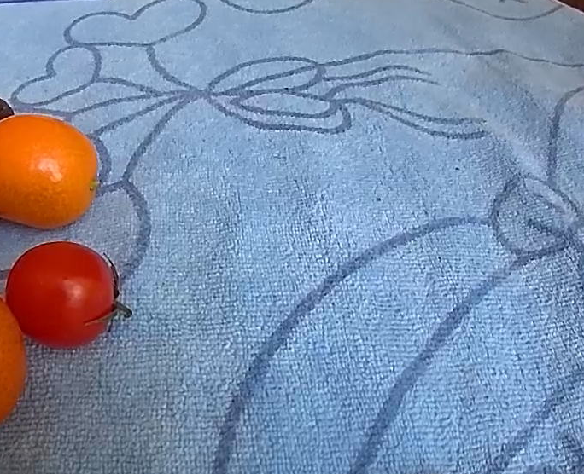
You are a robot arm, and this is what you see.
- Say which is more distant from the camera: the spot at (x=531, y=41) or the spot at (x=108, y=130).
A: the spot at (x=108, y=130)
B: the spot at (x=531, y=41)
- B: the spot at (x=531, y=41)
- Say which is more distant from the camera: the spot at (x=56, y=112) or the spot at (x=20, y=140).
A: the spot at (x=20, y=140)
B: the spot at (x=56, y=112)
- B: the spot at (x=56, y=112)
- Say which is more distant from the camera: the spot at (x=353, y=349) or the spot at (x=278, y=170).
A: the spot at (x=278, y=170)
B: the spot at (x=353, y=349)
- A: the spot at (x=278, y=170)
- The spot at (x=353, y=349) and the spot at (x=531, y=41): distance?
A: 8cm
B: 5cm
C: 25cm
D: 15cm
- C: 25cm
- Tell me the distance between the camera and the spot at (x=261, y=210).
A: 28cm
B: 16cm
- B: 16cm
